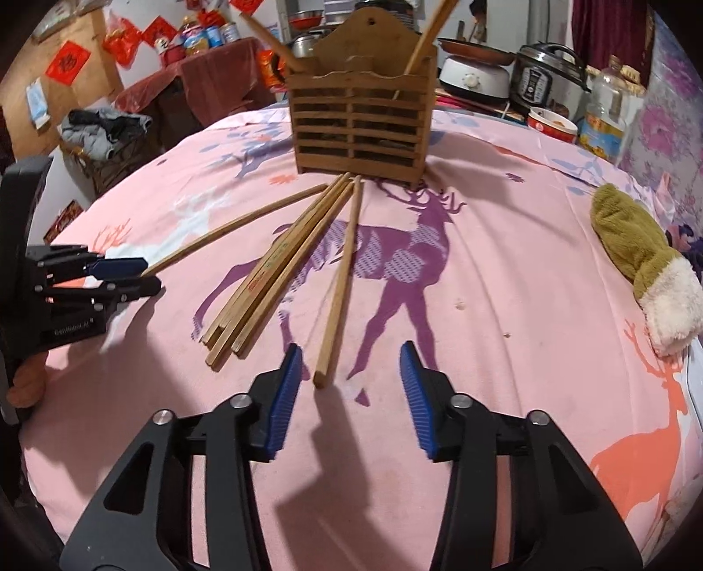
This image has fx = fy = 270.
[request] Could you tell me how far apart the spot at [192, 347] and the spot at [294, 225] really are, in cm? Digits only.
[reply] 12.5
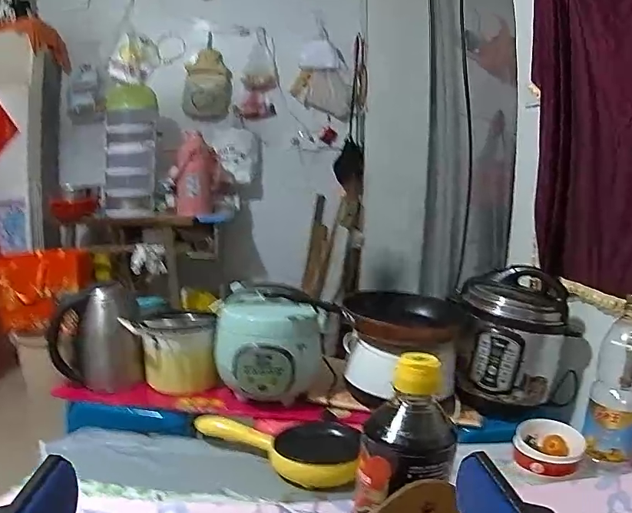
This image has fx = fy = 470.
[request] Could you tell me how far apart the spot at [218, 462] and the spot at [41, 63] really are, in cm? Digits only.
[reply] 219.7
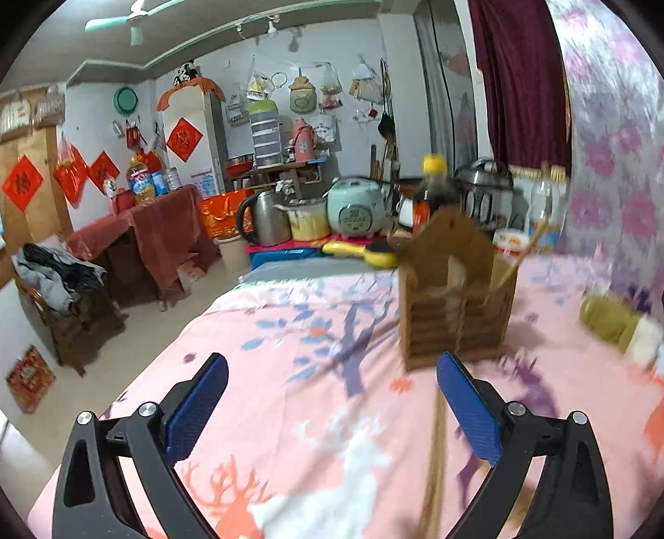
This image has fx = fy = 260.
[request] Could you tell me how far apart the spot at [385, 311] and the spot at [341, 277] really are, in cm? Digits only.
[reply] 17.4
